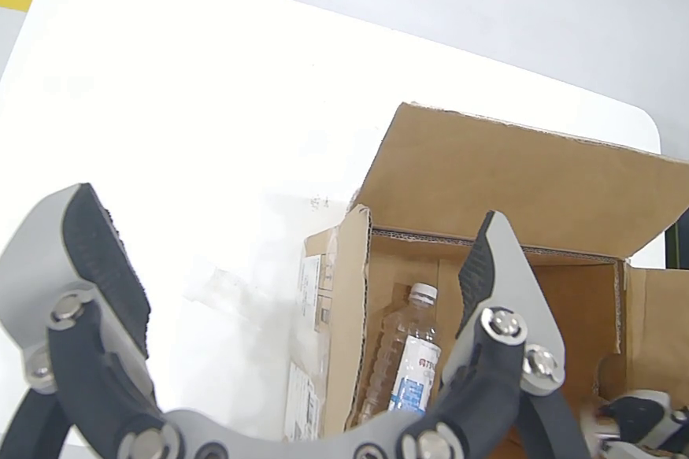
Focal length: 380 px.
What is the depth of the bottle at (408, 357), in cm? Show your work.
Real size: about 6.4 cm
Opposite edges: (378, 350), (435, 365)
Size in the image = sqrt((435 - 378)^2 + (365 - 350)^2) = 59 px
Depth = focal length * real size / size in the image = 380 * 6.4 / 59 = 41.2 cm
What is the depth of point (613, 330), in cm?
36.6
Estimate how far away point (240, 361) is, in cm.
43.2
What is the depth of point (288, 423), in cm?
41.5
